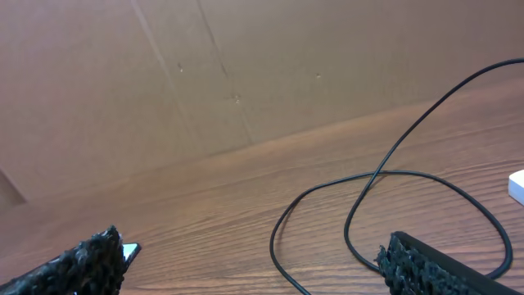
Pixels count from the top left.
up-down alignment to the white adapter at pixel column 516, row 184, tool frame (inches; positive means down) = 3.2
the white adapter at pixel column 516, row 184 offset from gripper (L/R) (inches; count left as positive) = -10.6
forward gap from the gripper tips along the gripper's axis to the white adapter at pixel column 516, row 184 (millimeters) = 166
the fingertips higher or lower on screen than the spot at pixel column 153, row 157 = lower
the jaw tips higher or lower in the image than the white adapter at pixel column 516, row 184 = lower
